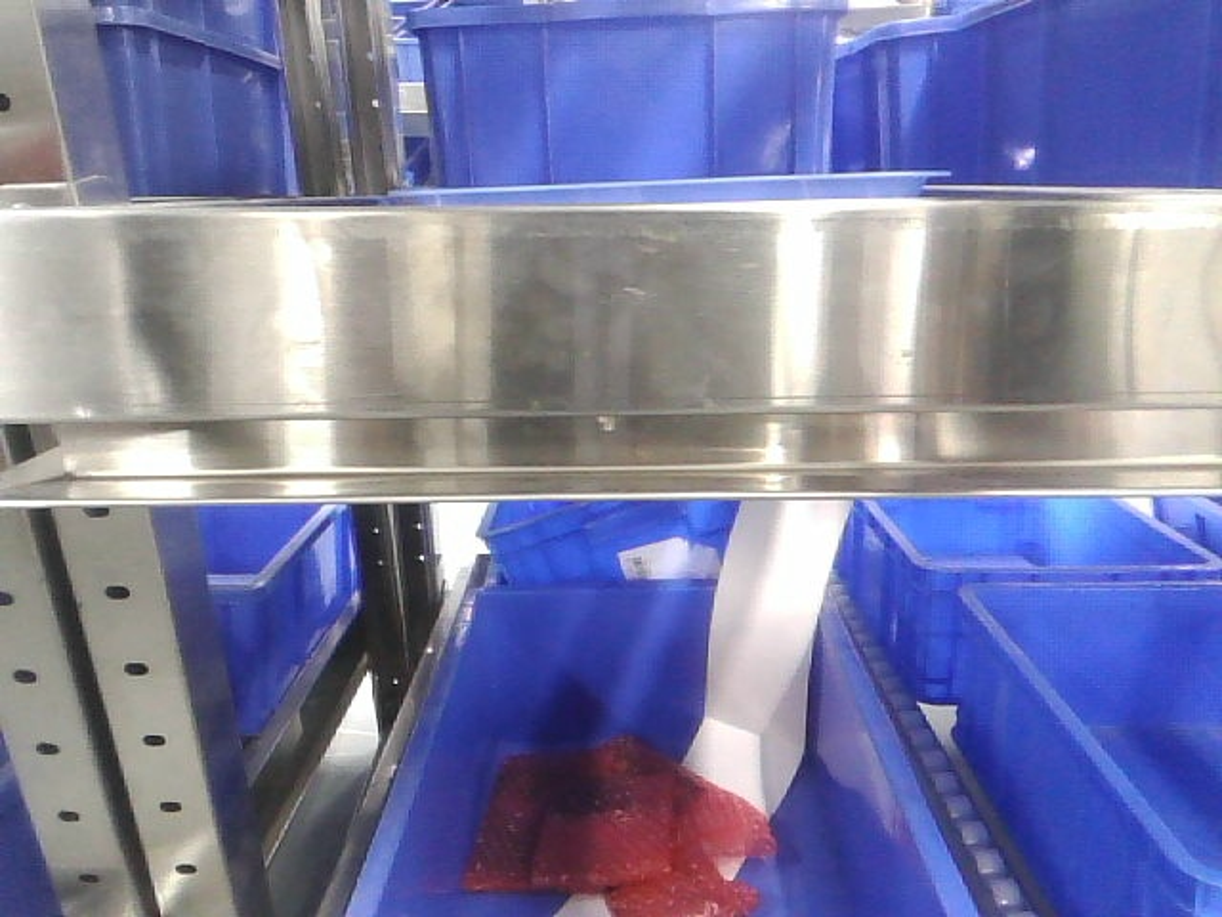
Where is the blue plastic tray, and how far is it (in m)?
(820, 182), 0.537 m
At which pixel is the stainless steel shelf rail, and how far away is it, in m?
(583, 346), 0.312 m
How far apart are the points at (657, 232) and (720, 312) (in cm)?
3.3
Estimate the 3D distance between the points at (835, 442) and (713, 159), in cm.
50.0
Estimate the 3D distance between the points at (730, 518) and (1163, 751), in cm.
48.7
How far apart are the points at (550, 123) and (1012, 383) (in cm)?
55.7
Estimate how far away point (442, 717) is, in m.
0.732
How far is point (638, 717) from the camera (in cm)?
95.8
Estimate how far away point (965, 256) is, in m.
0.303
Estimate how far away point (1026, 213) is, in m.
0.300
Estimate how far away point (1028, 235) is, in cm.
30.1
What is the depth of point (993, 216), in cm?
30.0
